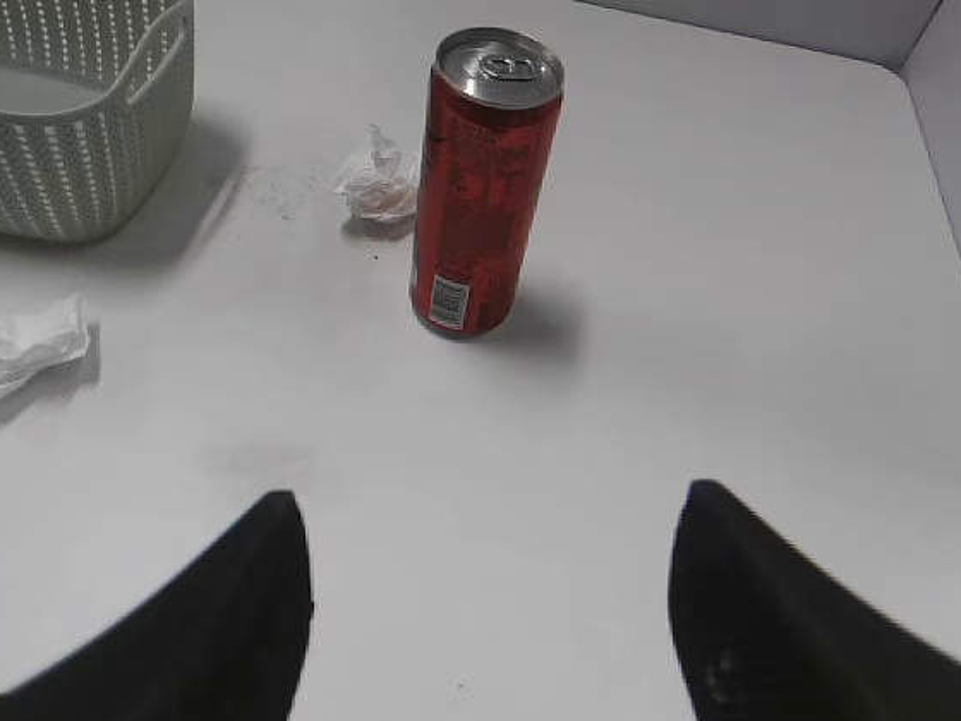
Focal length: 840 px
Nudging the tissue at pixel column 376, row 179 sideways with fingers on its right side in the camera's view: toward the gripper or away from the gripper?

away from the gripper

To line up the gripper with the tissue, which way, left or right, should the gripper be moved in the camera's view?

left

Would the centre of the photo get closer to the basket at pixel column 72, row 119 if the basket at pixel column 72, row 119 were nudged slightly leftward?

no

